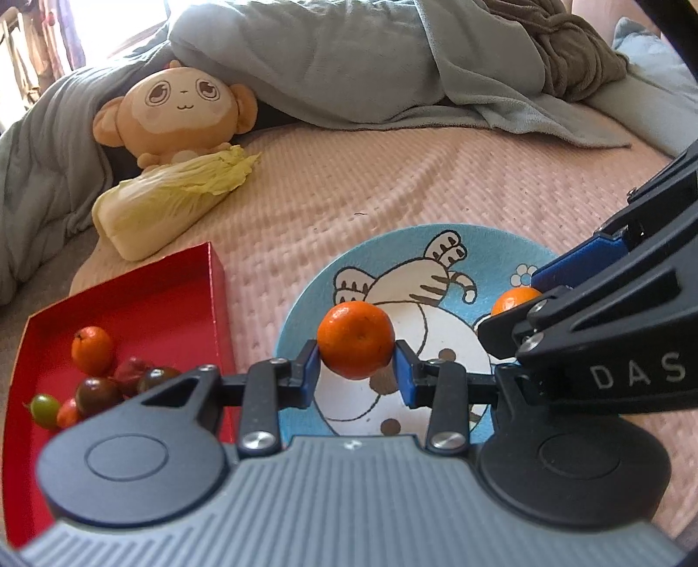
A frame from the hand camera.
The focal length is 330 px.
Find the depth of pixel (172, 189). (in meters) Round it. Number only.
0.29
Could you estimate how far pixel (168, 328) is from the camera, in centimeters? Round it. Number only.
23
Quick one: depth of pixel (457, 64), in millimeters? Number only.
371
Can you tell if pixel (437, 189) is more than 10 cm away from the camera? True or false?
true
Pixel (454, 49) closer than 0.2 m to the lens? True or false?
false
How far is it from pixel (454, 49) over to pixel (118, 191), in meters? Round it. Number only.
0.46
